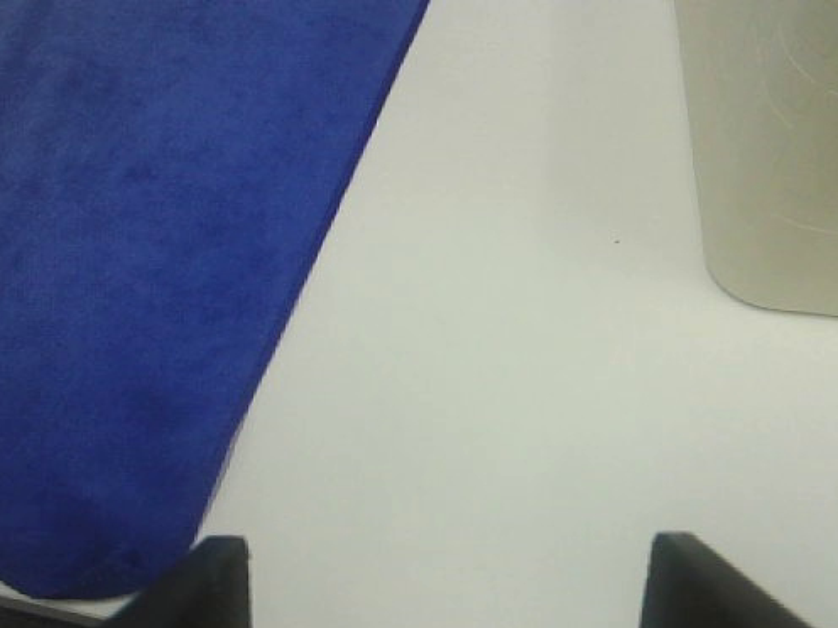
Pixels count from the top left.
- I need to line up with the royal-blue towel seen at (129,167). How far sideways?
Options: 0.157 metres left | 0.157 metres right
- 0.157 metres left
- Estimate the distance from the camera to the royal-blue towel seen at (129,167).
Options: 0.303 metres | 0.644 metres | 0.442 metres
- 0.442 metres
